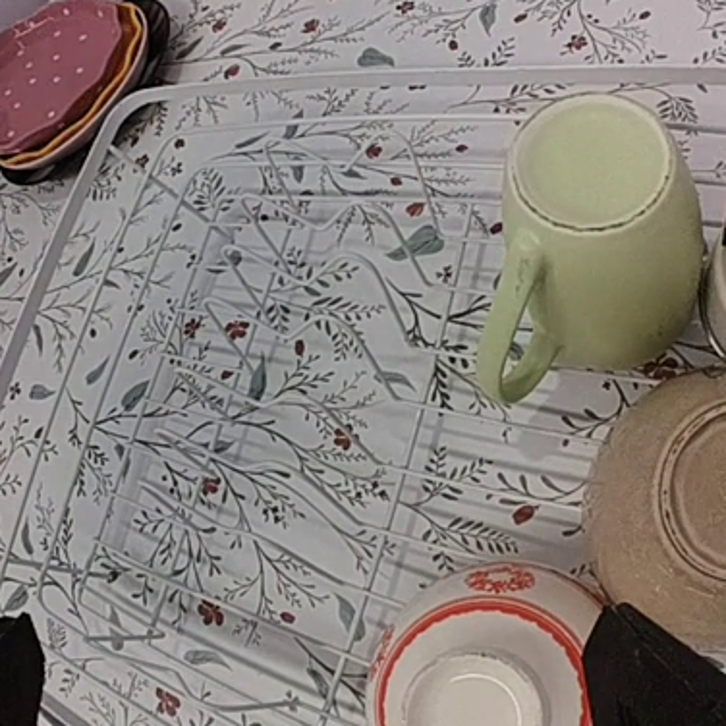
- Compared with panning right, does panning the camera left carry less or more chance of the white-and-red bowl seen at [485, 692] blocking the middle of the view?
= less
- In the picture, is moving to the pale green cup from the centre a move towards or away from the right edge?
= towards
